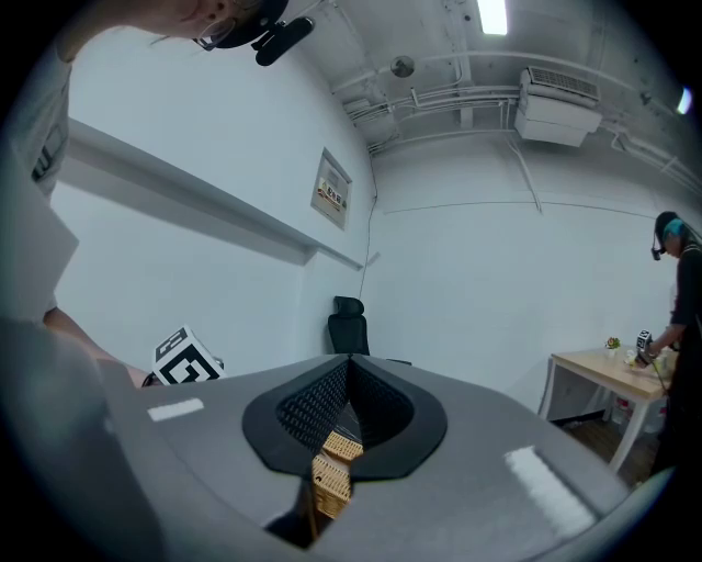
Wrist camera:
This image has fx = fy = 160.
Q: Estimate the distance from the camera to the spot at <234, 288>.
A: It's 2.4 ft away.
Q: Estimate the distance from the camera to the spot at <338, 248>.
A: It's 4.1 ft away.
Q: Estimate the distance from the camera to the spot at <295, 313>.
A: It's 3.5 ft away.
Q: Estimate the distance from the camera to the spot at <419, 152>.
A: It's 5.4 ft away.
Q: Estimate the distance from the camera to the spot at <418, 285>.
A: It's 4.7 ft away.
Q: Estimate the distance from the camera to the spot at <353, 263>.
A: It's 5.0 ft away.
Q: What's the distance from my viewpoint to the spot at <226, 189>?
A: Approximately 1.8 ft.
